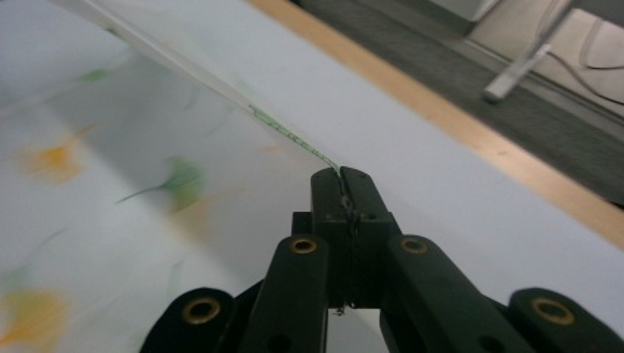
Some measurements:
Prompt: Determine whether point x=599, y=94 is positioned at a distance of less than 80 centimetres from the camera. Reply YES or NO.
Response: NO.

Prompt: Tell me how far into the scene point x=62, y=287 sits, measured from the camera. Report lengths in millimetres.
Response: 204 millimetres.

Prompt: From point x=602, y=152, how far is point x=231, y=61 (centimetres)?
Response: 139.3 centimetres.

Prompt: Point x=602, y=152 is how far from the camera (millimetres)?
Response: 1143 millimetres.

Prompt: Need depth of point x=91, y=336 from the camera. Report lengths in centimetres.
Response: 19.1 centimetres.

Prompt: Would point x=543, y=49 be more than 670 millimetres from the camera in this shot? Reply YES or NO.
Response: YES.

